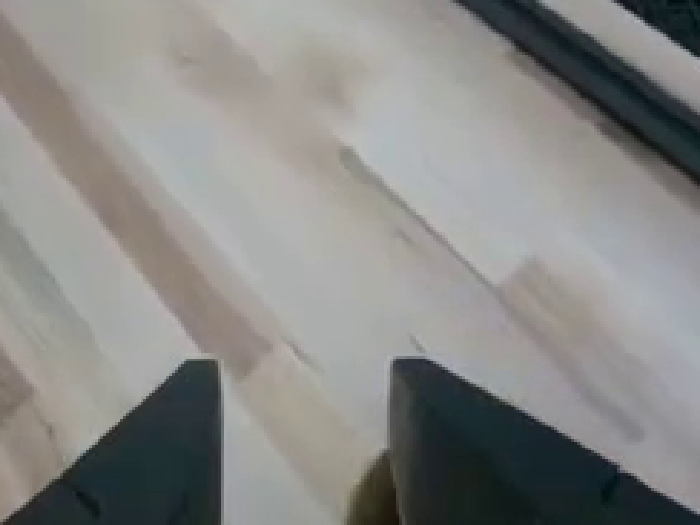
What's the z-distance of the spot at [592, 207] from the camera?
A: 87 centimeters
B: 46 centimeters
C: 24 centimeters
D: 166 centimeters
B

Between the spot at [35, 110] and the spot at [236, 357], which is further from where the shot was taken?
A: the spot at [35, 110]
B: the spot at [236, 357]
A

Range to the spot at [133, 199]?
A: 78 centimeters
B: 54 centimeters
B

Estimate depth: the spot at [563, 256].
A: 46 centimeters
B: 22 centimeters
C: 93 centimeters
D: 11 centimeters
A

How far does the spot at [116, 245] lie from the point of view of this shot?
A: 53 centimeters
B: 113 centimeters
A

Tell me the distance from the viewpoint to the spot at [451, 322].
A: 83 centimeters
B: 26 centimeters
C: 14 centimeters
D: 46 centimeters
D

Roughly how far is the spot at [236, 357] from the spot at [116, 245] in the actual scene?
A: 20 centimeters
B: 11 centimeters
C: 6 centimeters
B

